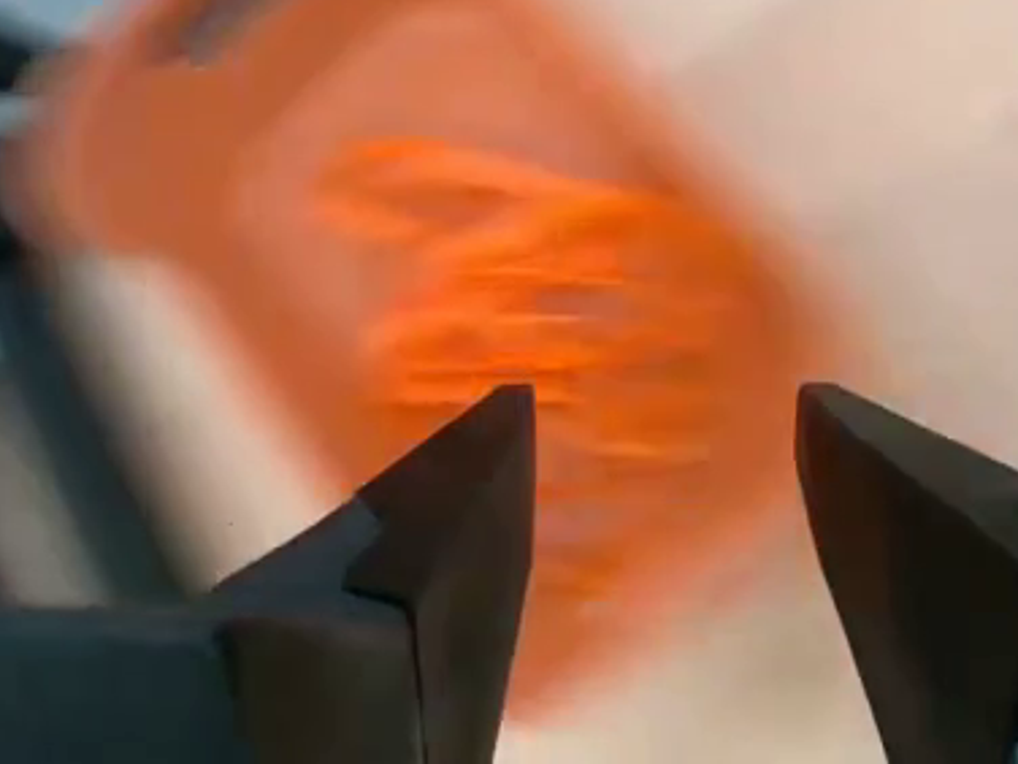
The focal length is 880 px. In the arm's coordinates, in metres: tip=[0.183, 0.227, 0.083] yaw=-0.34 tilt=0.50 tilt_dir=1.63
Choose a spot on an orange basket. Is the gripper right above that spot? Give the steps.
Orange basket: pixel (342, 128)
Where the gripper would land: (717, 413)
Offset right in the image ≈ -0.090 m
Offset up in the image ≈ 0.070 m
Image right, in the arm's axes = (cos(yaw), sin(yaw)) = (cos(-0.34), sin(-0.34)) = (0.943, -0.333)
Image up, in the arm's axes = (-sin(yaw), cos(yaw)) = (0.333, 0.943)
Move = offset right * image right + offset up * image up = -0.090 * (0.943, -0.333) + 0.070 * (0.333, 0.943) = (-0.062, 0.096) m
New position = tip + move = (0.183, 0.227) + (-0.062, 0.096) = (0.121, 0.323) m
Length of the move = sqrt((-0.062)^2 + 0.096^2) = 0.114 m
Lined up (within 0.02 m)? 0.114 >= 0.02, so no
